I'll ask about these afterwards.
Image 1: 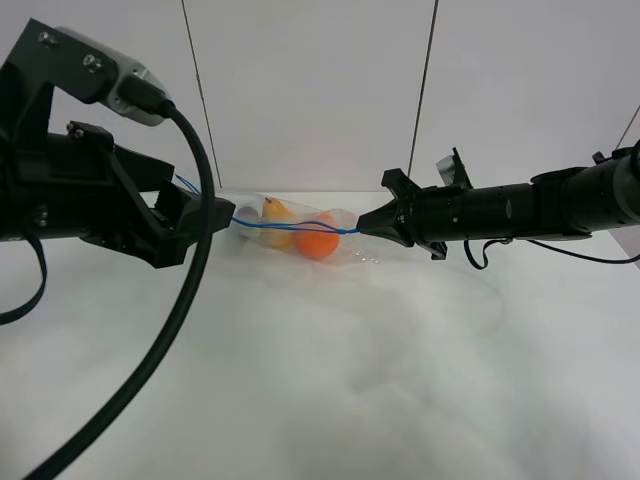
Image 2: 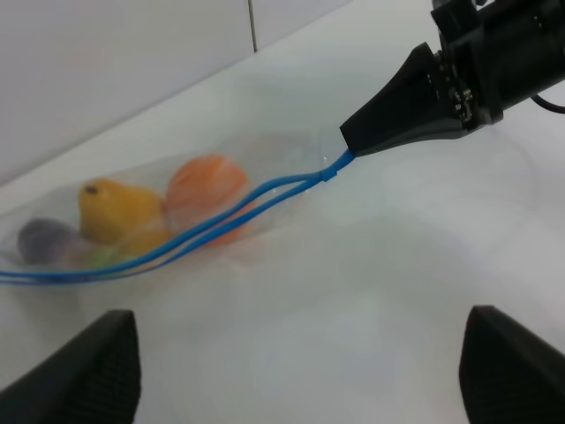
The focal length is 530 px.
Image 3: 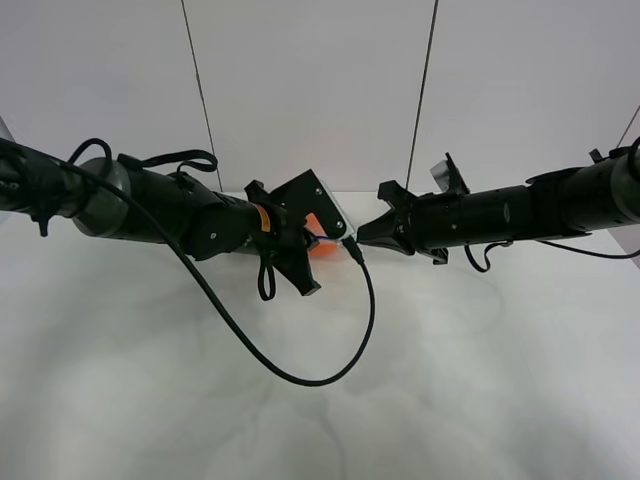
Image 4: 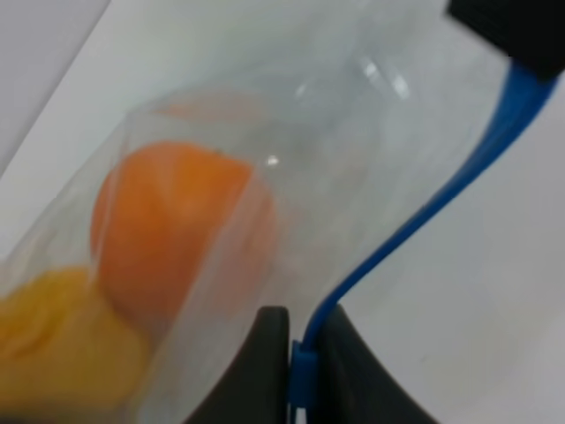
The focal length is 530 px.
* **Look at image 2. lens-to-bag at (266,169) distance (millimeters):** 561
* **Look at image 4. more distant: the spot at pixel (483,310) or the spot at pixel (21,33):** spot at pixel (21,33)
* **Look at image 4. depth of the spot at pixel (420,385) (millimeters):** 181
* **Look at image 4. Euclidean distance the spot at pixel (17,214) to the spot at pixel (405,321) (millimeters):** 245
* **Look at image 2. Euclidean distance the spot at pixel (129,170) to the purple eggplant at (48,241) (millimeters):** 113
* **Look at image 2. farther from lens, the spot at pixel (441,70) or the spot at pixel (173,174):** spot at pixel (173,174)
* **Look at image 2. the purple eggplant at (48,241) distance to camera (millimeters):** 494
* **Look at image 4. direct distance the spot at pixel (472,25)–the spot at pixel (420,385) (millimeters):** 126
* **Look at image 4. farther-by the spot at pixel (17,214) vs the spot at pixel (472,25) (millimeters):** 231
